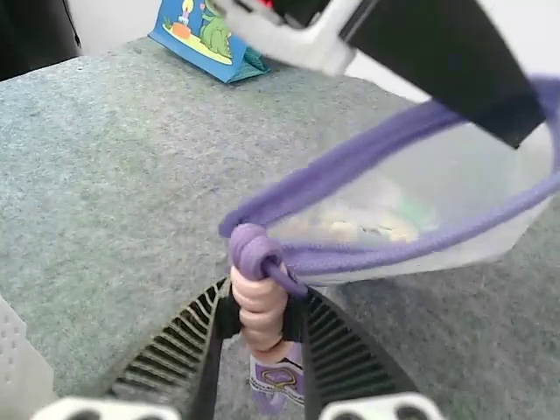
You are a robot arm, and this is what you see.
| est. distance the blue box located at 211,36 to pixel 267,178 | 10.5 inches. |
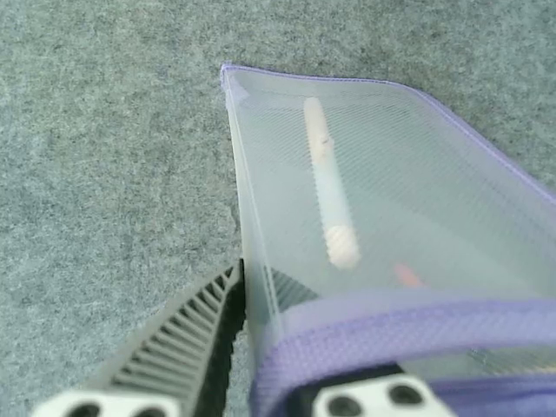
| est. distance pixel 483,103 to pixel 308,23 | 5.2 inches. |
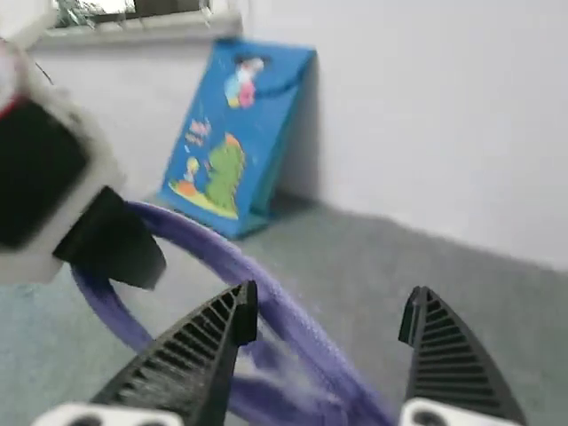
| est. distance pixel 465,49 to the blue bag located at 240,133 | 11.1 inches. |
